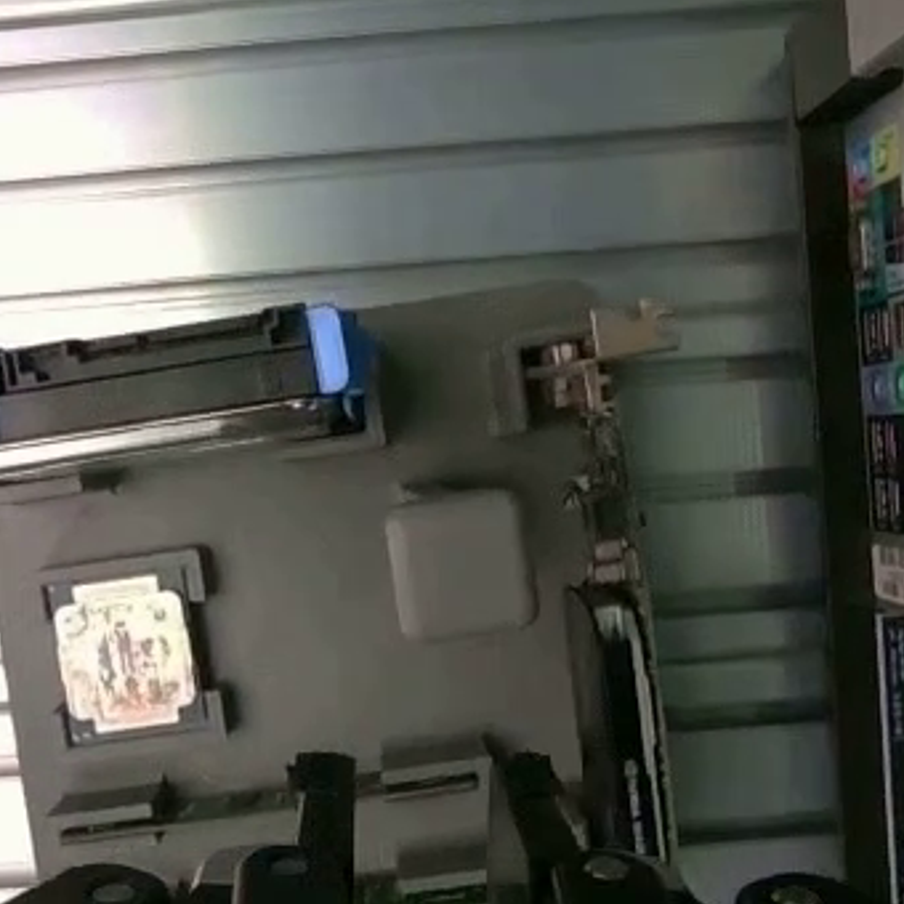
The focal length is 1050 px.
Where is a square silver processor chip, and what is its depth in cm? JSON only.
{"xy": [120, 634], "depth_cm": 34.3}
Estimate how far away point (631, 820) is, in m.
0.28
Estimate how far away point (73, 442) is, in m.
0.21
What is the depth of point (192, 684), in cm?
34.2
